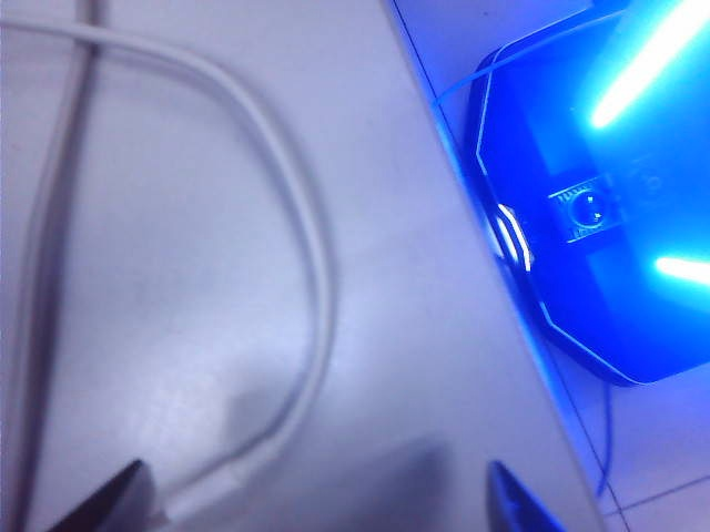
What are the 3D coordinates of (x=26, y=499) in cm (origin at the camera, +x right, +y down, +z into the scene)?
(-8.9, 6.1, 13.2)

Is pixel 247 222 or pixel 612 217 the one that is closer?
pixel 247 222

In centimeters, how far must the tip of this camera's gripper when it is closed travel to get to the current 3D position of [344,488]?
3.3

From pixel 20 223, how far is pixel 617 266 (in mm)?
625

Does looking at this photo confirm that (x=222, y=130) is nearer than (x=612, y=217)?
Yes

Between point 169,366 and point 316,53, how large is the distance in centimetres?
8.6

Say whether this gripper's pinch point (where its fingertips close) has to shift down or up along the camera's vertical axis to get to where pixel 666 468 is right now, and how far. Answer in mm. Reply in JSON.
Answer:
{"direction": "down", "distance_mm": 232}

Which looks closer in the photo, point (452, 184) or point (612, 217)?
point (452, 184)

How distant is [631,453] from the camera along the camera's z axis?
2.234ft

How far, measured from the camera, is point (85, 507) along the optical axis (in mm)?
79

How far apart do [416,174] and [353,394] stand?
5.5cm

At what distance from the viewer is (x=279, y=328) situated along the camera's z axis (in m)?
0.125

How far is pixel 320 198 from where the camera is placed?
0.123 m

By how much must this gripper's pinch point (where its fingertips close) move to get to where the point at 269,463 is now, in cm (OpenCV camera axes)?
(-1.4, 1.1, 3.0)

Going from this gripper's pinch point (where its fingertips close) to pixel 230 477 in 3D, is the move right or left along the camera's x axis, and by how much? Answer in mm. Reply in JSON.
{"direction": "left", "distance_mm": 24}

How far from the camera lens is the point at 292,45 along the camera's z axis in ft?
0.405

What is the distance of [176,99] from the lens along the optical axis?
0.126 meters

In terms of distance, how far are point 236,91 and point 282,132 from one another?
15 mm

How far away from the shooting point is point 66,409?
5.12 inches

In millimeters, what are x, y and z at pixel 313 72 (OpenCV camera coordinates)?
(-12, -47, 123)

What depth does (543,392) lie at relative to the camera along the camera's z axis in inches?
4.67

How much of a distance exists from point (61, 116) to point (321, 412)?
0.328 feet

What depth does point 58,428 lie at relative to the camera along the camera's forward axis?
0.428ft

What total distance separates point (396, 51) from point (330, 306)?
63 millimetres

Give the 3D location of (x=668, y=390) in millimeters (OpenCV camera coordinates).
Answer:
(405, 165, 674)
